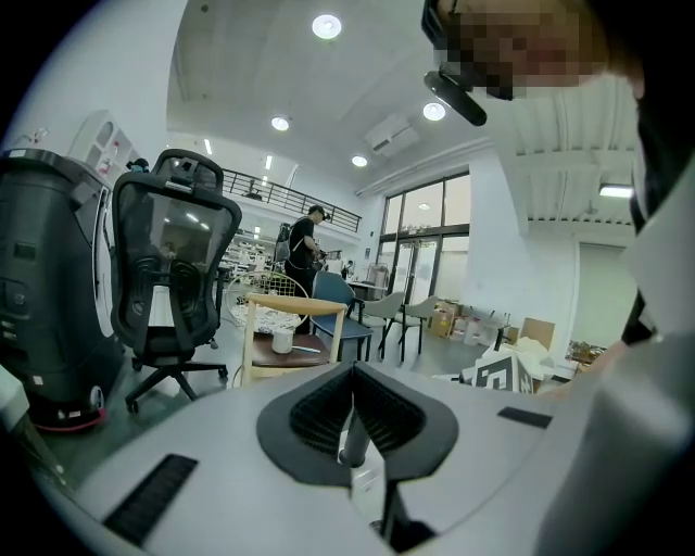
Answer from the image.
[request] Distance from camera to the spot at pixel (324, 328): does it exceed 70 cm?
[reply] yes
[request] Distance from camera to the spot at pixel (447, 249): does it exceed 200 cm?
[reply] yes
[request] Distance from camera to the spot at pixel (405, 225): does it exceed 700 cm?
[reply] no
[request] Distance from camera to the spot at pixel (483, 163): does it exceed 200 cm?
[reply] yes
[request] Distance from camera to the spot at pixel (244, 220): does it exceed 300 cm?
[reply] yes
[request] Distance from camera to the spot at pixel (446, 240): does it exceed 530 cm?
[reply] no
